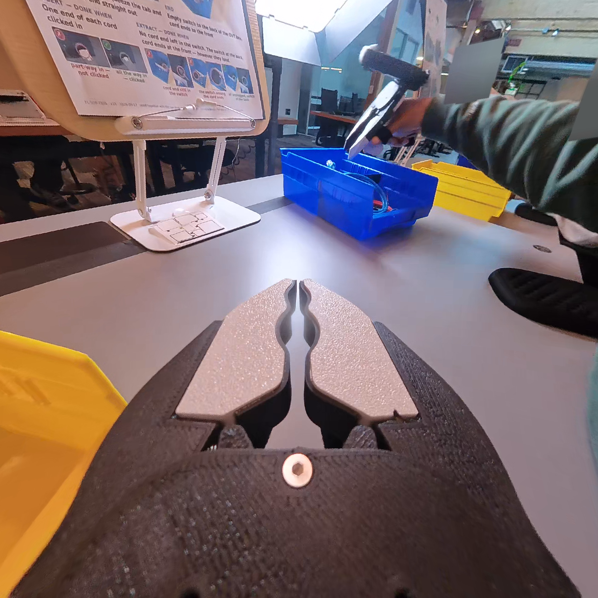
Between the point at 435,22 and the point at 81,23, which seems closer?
the point at 81,23

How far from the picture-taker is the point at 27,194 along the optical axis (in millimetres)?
1575

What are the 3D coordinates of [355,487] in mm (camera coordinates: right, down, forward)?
(11, 36, 47)

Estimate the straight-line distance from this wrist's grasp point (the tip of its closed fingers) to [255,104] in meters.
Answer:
0.434

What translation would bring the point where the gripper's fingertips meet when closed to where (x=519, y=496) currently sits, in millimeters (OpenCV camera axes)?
(162, 154, 40)

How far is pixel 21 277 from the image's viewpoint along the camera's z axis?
0.299 m

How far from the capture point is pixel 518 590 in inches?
1.45

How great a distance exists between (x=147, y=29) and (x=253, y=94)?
0.167m

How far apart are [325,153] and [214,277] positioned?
0.493 metres

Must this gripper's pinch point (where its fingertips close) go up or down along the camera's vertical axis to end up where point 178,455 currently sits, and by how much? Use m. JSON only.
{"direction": "down", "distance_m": 0.044}

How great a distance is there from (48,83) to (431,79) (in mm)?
1292

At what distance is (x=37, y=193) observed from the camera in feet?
5.295

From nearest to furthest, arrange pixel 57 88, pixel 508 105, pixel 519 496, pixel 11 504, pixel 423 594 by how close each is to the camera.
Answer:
pixel 423 594 → pixel 11 504 → pixel 519 496 → pixel 57 88 → pixel 508 105

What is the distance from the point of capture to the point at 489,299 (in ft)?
1.243

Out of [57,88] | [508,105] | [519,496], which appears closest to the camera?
[519,496]

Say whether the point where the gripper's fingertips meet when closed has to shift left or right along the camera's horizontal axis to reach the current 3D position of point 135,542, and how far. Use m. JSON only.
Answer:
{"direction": "left", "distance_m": 0.026}

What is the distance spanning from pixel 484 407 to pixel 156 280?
1.289ft

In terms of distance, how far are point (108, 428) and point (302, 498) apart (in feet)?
0.503

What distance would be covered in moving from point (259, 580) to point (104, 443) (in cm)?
4.5

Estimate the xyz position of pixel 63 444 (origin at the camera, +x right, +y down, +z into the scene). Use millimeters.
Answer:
(-162, 100, 173)

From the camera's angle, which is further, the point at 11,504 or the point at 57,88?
the point at 57,88

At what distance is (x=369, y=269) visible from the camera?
0.407 meters

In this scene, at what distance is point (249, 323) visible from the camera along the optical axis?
3.73 inches

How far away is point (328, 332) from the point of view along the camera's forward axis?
9.1cm

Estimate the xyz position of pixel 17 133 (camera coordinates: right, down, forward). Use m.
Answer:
(-1.138, -0.671, 1.015)

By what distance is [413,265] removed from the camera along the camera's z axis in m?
0.434

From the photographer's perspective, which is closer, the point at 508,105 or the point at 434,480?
the point at 434,480
